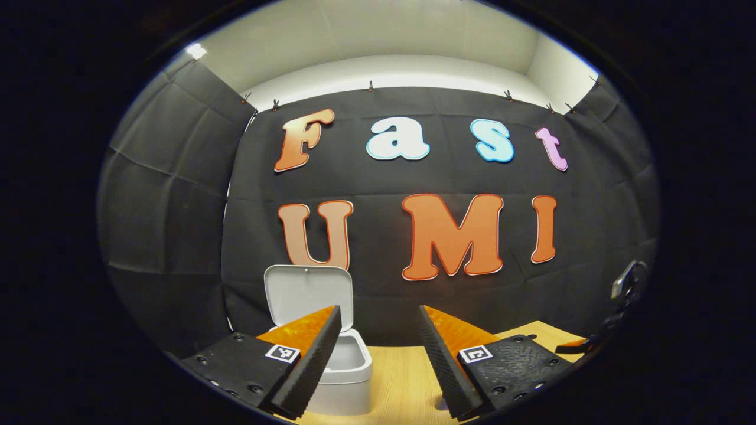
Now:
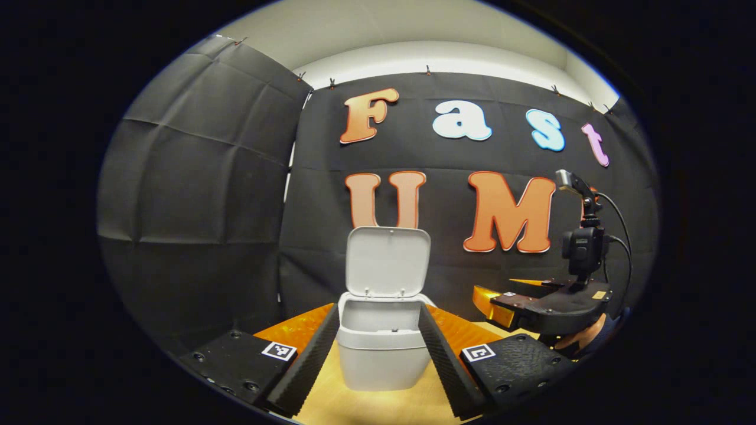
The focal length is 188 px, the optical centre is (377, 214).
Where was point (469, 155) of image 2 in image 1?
[404, 177]
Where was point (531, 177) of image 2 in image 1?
[475, 195]
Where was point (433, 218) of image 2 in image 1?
[366, 248]
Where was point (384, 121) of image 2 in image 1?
[317, 146]
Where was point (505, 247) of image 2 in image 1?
[450, 272]
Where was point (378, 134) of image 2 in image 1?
[310, 161]
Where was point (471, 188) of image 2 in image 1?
[405, 213]
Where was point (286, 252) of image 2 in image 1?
[229, 284]
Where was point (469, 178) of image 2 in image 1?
[403, 203]
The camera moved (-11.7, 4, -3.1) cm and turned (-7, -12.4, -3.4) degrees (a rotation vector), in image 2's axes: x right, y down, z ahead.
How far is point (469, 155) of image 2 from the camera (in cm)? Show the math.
Same point in image 1: (404, 177)
Lens distortion: too large to triangulate
Depth by eye ≈ 66.5 cm
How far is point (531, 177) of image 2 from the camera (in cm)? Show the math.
Same point in image 1: (475, 195)
Lens distortion: too large to triangulate
Depth by eye ≈ 55.8 cm
